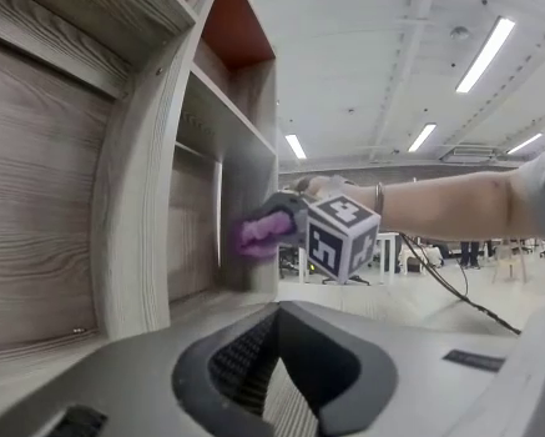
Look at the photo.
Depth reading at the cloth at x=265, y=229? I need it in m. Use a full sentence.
Measured from the camera, the cloth at x=265, y=229 is 0.304 metres away.

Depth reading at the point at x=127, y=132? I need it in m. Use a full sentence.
Measured from the camera, the point at x=127, y=132 is 0.145 metres away.

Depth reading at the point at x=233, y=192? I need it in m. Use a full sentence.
Measured from the camera, the point at x=233, y=192 is 0.401 metres away.

